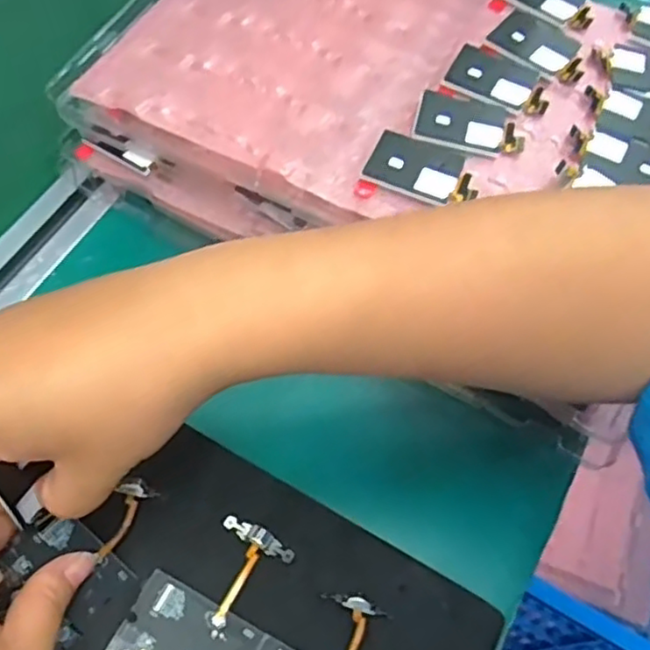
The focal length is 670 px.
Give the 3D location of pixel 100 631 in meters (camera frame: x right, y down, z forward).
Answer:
(-0.096, 0.131, 0.269)

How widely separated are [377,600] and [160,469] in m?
0.117

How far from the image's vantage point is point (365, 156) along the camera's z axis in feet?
1.188

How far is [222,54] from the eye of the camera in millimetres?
398

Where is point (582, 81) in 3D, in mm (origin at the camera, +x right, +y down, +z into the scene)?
(145, -136, 406)

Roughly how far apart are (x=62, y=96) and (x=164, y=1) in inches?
3.67

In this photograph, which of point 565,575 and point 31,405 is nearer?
point 31,405

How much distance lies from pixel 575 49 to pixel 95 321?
0.335 meters

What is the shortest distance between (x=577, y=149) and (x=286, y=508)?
245 millimetres

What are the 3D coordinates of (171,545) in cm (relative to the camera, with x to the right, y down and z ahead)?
(-7.0, 10.1, 29.3)

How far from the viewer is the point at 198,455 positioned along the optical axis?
31.7cm

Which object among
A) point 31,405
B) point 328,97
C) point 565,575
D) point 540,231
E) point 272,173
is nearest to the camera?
point 31,405

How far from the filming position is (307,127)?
373 mm

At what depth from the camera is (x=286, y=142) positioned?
1.199 feet

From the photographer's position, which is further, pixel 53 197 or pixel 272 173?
pixel 53 197

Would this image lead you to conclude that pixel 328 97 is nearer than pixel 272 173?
No

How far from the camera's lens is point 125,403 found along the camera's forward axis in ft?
0.693

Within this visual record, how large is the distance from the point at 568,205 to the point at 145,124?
229mm

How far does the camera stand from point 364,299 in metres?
0.216

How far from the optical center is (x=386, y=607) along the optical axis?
0.291 m

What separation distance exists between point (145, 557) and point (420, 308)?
0.172 m

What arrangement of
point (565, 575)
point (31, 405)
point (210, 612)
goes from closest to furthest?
1. point (31, 405)
2. point (210, 612)
3. point (565, 575)

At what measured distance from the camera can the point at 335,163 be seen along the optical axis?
361mm
